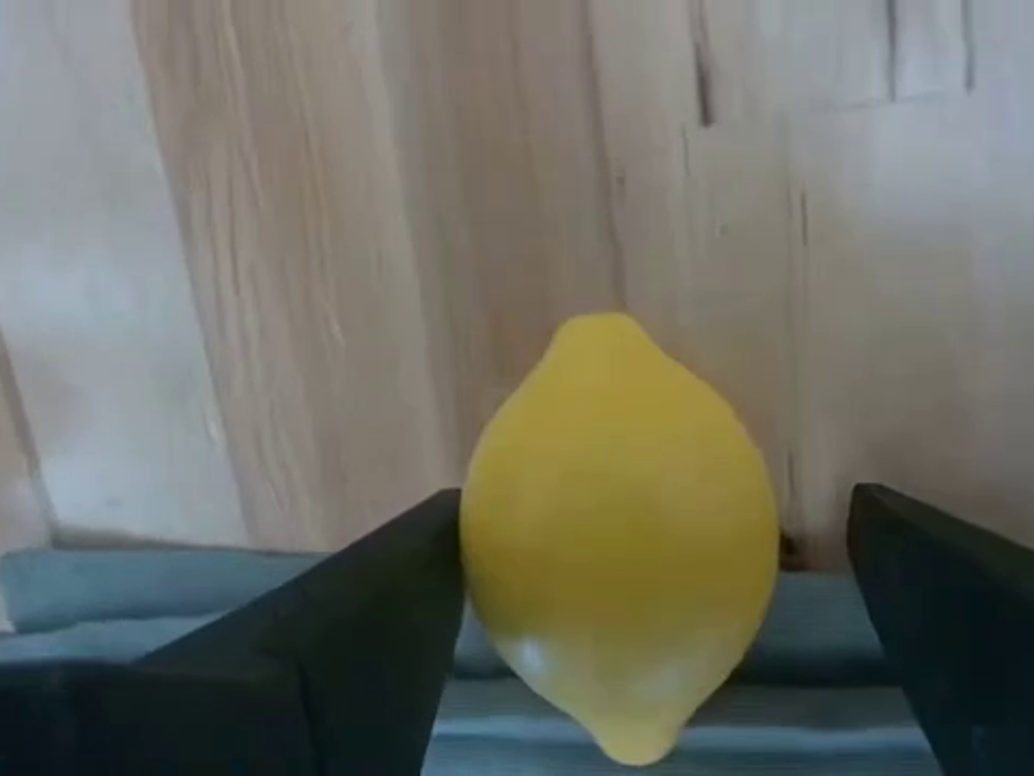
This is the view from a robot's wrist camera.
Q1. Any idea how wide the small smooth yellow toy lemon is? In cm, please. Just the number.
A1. 4.7

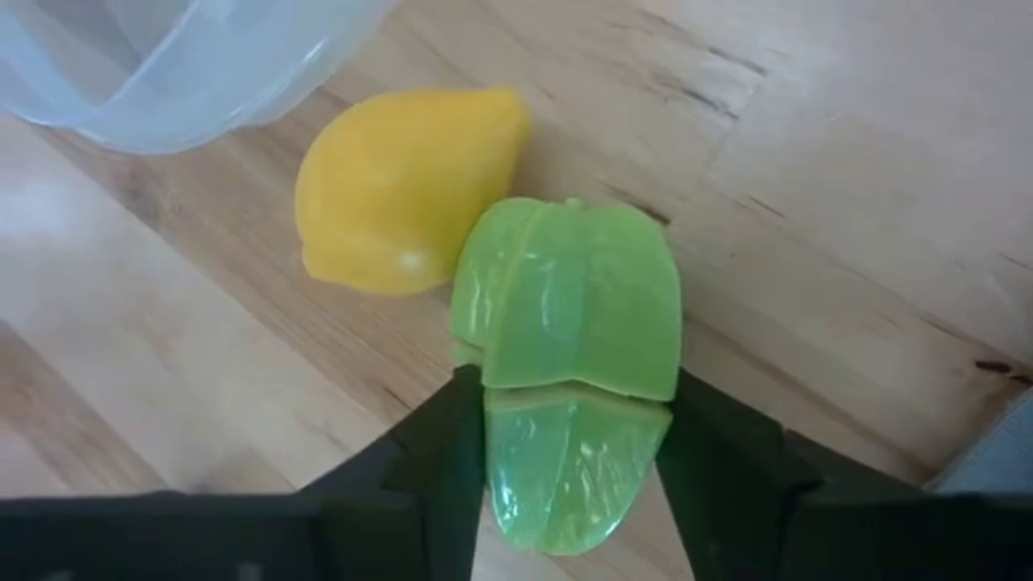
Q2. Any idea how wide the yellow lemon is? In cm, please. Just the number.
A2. 4.4

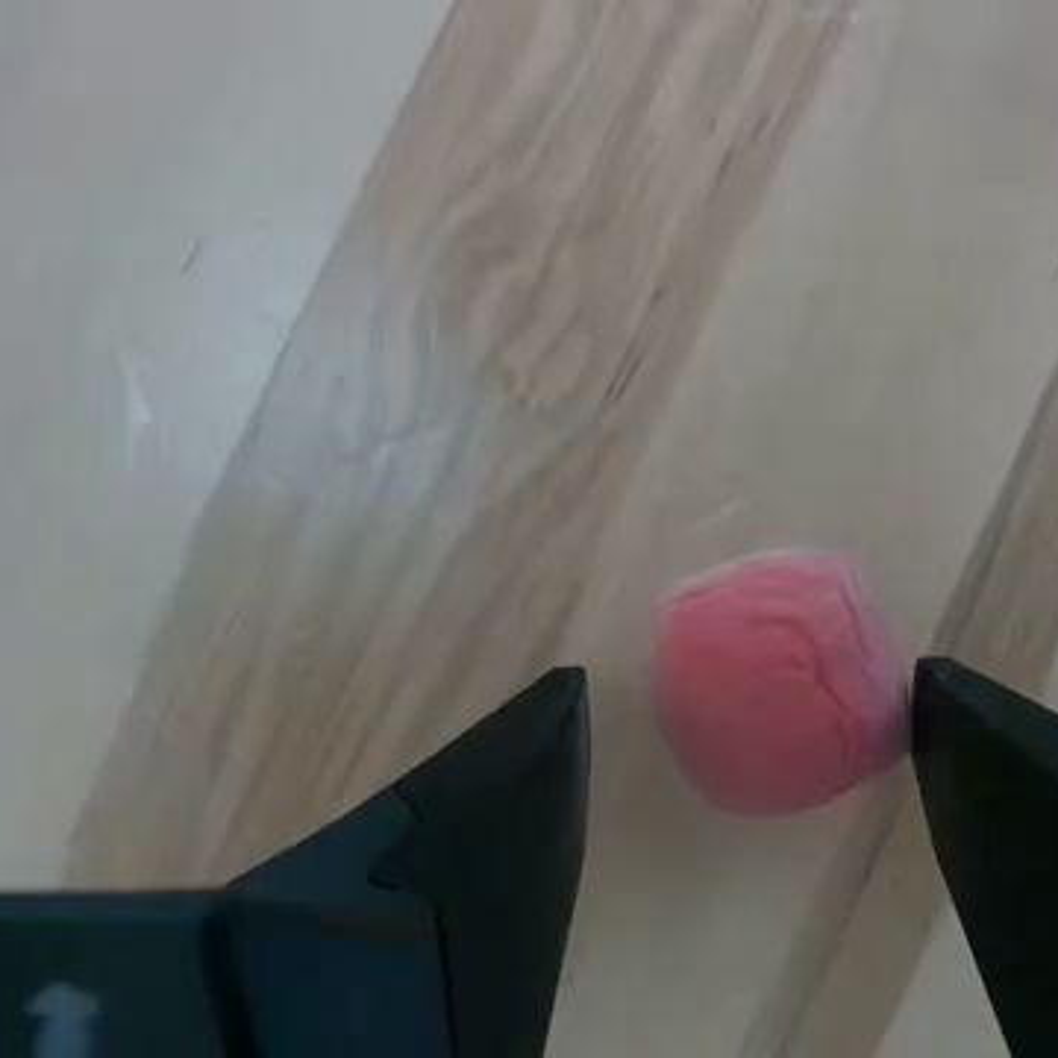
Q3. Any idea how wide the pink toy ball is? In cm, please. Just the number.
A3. 3.0

